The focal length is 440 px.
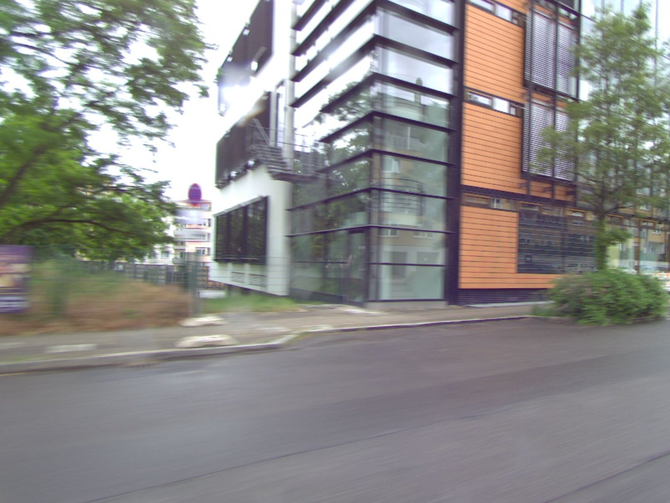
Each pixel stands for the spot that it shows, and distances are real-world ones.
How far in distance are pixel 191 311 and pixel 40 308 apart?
8.91ft

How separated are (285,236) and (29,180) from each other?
9.61 metres

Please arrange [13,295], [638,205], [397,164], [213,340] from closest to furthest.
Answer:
[213,340]
[13,295]
[638,205]
[397,164]

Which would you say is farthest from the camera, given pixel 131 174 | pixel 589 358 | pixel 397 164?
pixel 131 174

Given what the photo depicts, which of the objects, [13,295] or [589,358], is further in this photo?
[13,295]

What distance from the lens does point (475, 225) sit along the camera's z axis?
47.8 ft

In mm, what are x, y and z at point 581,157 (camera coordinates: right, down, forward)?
(7154, -2609, 12293)

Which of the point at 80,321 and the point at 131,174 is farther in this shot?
the point at 131,174

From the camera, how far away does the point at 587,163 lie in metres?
11.1

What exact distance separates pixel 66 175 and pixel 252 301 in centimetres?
1042

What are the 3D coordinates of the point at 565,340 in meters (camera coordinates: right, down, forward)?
(4.62, 1.72, 8.46)

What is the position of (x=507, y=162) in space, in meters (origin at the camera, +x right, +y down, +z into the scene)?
(6.17, -3.06, 15.33)

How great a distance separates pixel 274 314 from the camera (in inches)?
446

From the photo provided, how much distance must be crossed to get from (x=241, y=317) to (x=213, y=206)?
160 inches

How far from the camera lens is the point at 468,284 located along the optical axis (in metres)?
14.5

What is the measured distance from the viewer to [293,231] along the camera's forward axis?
19.0 meters

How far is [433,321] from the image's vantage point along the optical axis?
10689mm

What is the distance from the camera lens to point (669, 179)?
11.5 metres

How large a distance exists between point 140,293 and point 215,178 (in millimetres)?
18678

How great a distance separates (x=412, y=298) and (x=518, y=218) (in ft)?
17.4

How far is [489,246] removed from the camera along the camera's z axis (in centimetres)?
1491

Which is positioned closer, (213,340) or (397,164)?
(213,340)

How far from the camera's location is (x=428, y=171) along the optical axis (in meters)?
14.9
